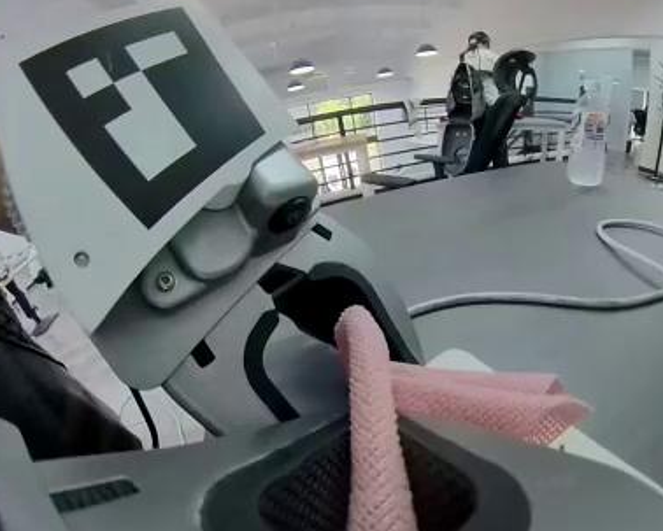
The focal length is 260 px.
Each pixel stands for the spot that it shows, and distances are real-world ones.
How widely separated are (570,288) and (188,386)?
0.272 metres

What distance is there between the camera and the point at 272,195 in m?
0.086

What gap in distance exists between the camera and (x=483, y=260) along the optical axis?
243mm

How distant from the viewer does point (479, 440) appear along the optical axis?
66mm

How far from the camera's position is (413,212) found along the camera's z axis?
0.393 meters

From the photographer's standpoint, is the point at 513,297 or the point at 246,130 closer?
the point at 246,130

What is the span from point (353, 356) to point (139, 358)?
76 mm

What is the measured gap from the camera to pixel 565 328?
0.472 feet

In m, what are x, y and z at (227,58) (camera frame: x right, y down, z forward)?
(-0.037, -0.069, 0.075)

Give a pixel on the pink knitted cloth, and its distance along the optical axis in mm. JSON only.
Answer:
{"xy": [377, 421], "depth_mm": 79}

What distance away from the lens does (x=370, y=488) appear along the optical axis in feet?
0.200

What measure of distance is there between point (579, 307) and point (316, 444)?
0.220 meters

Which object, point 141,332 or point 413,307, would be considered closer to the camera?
point 141,332

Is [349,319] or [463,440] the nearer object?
[463,440]

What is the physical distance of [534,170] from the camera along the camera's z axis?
48.6cm

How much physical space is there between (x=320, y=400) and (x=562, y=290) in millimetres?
217

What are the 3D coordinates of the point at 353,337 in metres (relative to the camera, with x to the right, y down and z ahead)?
(0.009, 0.030, 0.109)

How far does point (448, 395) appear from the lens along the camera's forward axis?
0.103 meters
